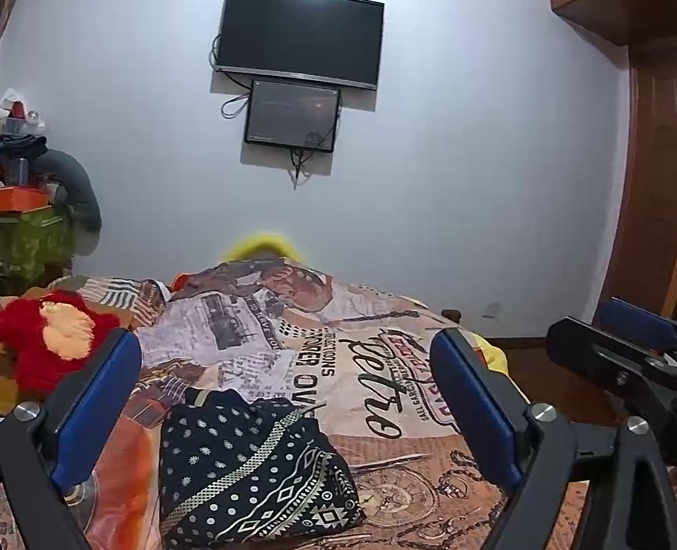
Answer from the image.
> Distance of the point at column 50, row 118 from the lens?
About 1401 millimeters.
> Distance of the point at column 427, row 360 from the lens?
About 767 millimeters.
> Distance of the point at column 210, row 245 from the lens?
About 1758 millimeters.
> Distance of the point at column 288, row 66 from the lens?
About 1483 millimeters.
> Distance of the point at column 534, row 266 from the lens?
About 2068 millimeters.
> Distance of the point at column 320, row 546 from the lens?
About 332 millimeters.
